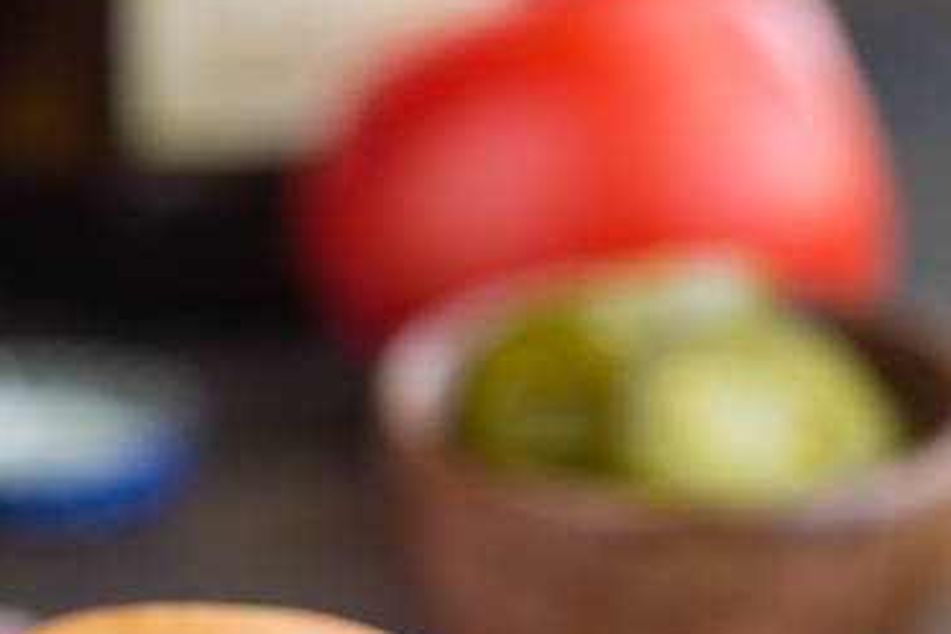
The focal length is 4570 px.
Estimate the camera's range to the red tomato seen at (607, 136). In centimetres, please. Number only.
70.3
